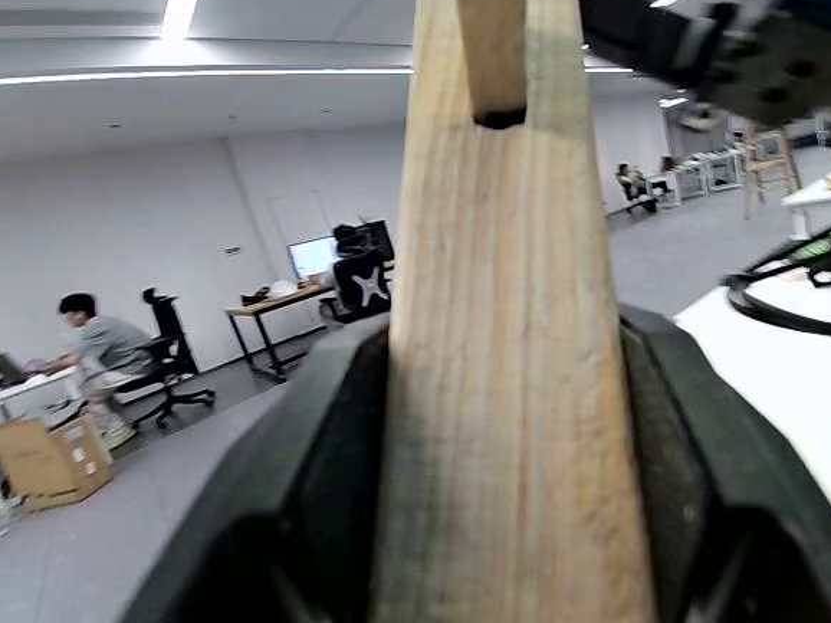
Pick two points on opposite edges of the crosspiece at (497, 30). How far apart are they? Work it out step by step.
Real size ~ 1.2 cm
Endpoints: (462, 30), (524, 30)
Apparent size = 524 - 462 = 62 px
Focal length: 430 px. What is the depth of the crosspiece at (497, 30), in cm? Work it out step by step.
Distance from the camera = focal length * real size / apparent size = 430 * 1.2 / 62 = 8.3 cm
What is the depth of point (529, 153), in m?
0.089
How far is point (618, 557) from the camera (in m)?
0.063
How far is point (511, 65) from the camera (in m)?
0.089
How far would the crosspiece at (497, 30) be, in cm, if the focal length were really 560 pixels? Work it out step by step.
Distance from the camera = focal length * real size / apparent size = 560 * 1.2 / 62 = 10.8 cm
